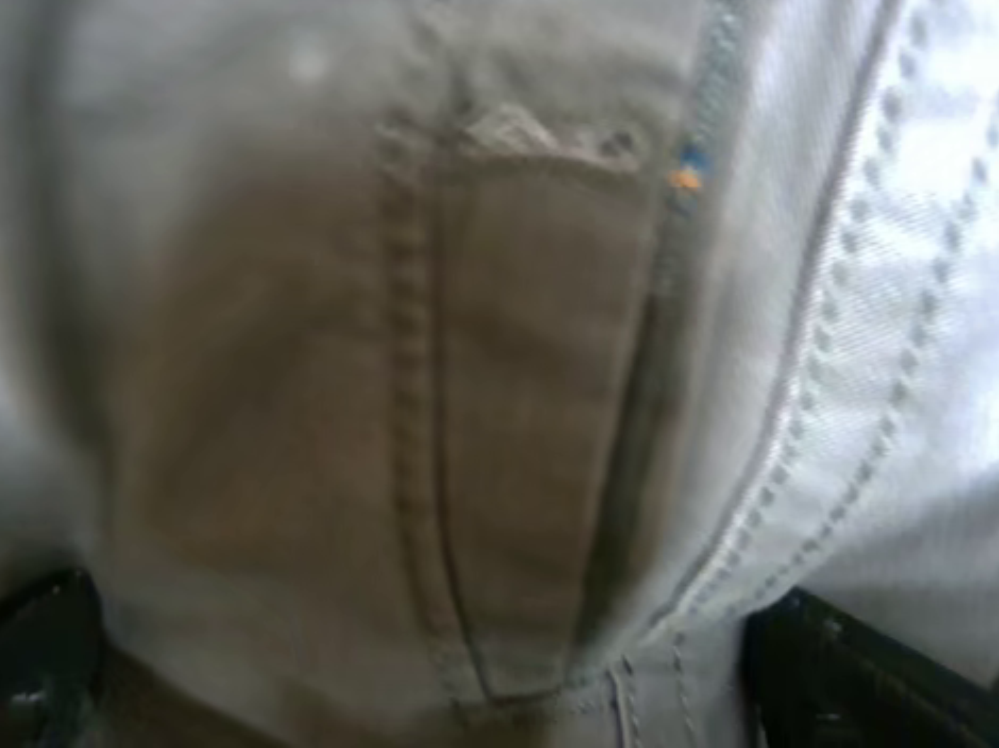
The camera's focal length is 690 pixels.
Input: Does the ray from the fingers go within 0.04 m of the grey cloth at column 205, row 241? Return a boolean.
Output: False
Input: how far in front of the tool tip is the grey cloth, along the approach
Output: 0.017 m
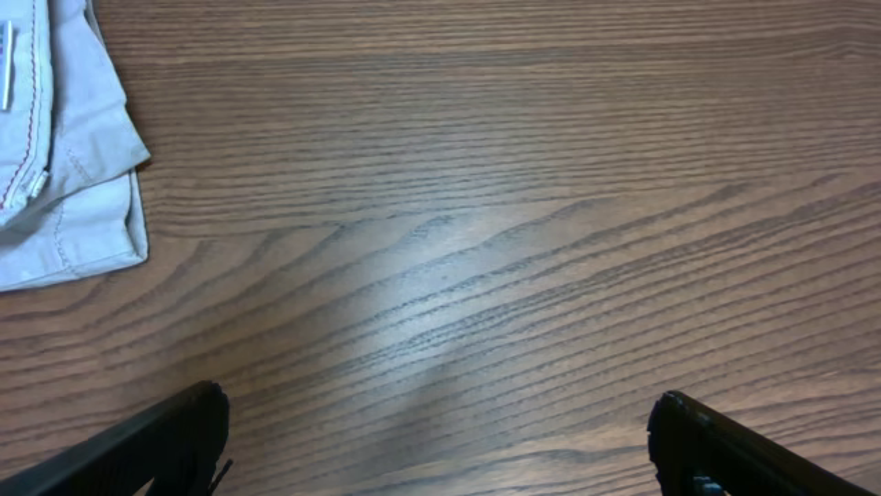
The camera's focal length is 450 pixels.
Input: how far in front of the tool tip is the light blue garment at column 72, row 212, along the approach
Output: 0.105 m
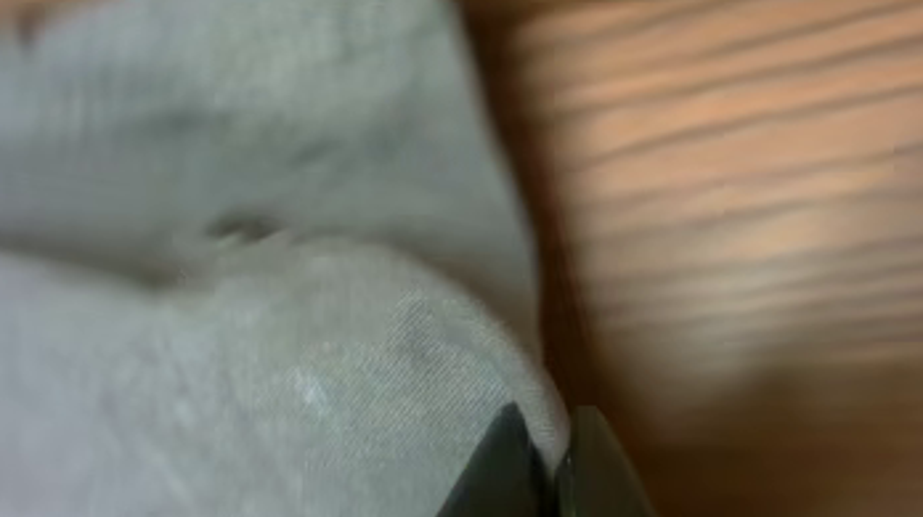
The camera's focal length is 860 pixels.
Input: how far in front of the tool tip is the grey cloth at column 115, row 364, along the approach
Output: 0.081 m
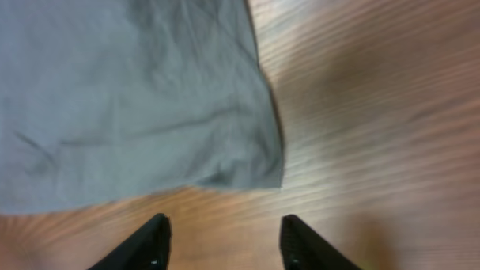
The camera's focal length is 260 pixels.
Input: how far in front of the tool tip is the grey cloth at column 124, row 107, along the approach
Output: 0.160 m
